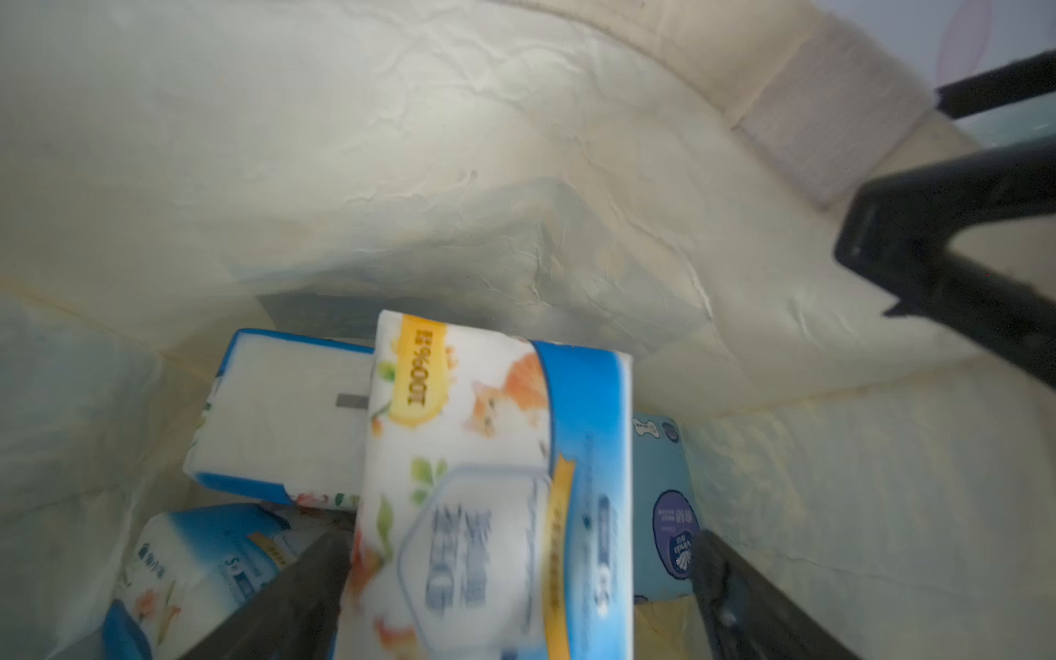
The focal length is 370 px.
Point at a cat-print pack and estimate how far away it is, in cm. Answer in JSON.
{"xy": [493, 544], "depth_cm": 10.2}
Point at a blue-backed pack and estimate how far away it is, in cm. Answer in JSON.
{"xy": [665, 516], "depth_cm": 22.2}
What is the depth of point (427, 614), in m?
0.093
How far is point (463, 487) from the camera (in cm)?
10.4
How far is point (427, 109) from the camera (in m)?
0.109
